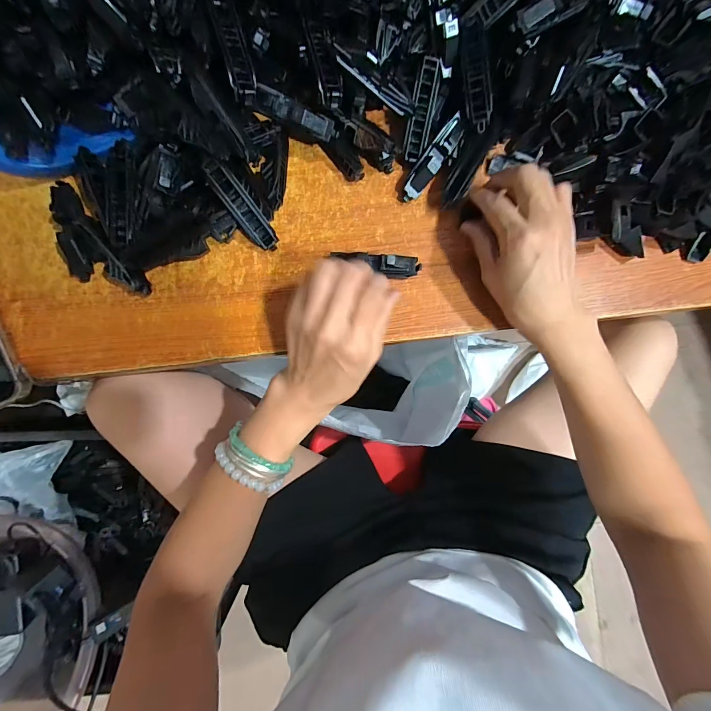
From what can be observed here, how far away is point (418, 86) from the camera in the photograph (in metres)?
0.276

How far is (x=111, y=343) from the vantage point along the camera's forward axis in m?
0.287

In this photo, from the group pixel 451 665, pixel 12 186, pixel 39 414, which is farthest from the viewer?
pixel 39 414

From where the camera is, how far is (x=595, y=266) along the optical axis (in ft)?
0.989

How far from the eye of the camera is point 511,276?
0.812 feet

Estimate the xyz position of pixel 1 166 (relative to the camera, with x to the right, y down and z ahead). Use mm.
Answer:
(-266, -142, 254)

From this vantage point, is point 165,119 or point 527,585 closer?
point 165,119

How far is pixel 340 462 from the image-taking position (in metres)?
0.577

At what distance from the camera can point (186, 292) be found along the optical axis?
0.953 ft

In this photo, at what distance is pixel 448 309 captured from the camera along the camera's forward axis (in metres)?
0.297

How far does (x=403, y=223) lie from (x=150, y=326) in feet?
0.778

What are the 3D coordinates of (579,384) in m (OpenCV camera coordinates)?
(0.173, 0.023, 0.261)

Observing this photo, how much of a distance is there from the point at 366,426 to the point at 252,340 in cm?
23.4

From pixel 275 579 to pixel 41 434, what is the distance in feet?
1.811

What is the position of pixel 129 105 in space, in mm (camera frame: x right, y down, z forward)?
(-175, -194, 262)

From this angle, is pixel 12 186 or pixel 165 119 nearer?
pixel 165 119

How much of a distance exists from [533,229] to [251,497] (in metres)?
0.296

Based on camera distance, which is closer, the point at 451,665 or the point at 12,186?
the point at 451,665

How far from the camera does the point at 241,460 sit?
268mm

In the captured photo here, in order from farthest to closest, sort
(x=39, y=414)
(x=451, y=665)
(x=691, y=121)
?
1. (x=39, y=414)
2. (x=691, y=121)
3. (x=451, y=665)

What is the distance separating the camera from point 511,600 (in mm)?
276

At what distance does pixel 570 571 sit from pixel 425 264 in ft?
1.259

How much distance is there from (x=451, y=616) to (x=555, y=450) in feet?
0.796
